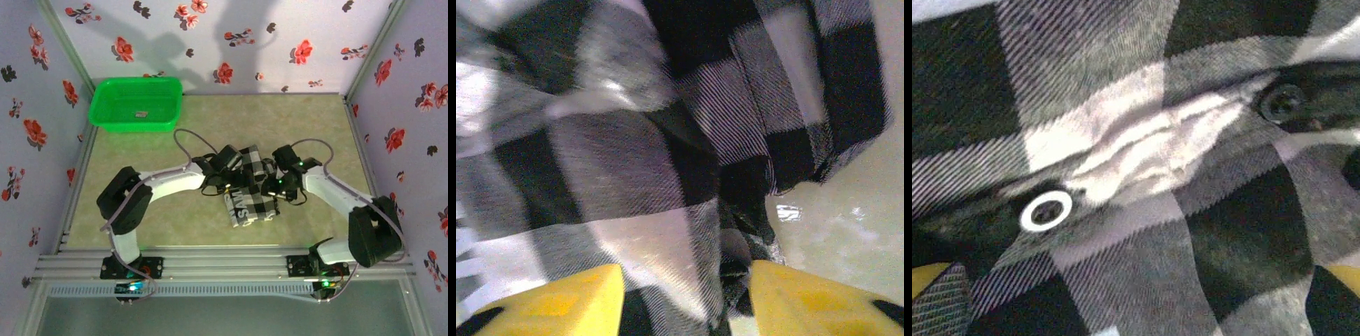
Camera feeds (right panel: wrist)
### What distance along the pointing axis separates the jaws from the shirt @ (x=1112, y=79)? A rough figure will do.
2 cm

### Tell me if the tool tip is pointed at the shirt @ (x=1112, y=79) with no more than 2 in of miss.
yes

